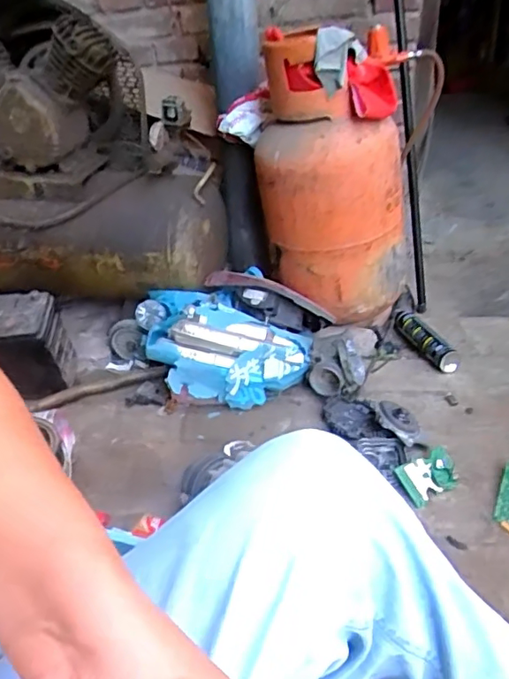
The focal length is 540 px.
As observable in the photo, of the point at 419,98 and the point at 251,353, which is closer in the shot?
the point at 251,353

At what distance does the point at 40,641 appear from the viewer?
20.7 centimetres

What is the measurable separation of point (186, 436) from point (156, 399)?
0.12 m

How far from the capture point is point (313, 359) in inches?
42.59

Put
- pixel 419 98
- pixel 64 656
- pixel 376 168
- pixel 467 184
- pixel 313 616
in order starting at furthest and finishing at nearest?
pixel 467 184
pixel 419 98
pixel 376 168
pixel 313 616
pixel 64 656

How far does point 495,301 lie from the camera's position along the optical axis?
4.399ft

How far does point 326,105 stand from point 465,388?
611 millimetres

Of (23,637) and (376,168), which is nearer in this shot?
(23,637)

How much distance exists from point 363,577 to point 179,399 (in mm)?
806

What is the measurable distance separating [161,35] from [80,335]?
80.3cm

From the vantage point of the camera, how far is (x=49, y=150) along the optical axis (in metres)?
1.13

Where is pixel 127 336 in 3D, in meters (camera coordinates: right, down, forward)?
(-0.300, -0.007, 1.288)

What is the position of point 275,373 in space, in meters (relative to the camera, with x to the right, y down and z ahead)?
(0.041, 0.068, 1.082)

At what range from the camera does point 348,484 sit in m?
0.38

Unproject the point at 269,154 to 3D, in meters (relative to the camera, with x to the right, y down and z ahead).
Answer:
(0.031, -0.368, 1.084)

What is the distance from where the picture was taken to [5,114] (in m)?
1.11

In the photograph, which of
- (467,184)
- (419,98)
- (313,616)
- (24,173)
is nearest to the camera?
(313,616)

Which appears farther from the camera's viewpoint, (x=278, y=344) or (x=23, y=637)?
(x=278, y=344)

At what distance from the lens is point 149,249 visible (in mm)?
1171

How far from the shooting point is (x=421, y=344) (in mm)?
1179

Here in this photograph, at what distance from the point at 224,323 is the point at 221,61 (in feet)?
2.11

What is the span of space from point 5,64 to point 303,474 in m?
1.10

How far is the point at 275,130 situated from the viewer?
1.09 meters
